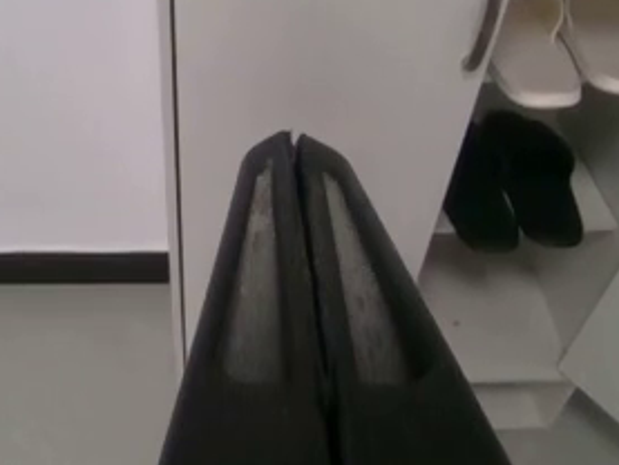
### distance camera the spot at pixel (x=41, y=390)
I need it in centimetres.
About 99.5 cm from the camera.

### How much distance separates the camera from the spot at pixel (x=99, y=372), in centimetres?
Its depth is about 102.1 cm.

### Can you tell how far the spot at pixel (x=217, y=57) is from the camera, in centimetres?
The depth is 51.4 cm.

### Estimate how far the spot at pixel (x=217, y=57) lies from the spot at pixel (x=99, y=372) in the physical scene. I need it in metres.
Best guess: 0.644 m.

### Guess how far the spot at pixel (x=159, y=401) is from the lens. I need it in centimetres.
That's 100.8 cm.

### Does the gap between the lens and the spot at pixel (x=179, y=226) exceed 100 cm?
no

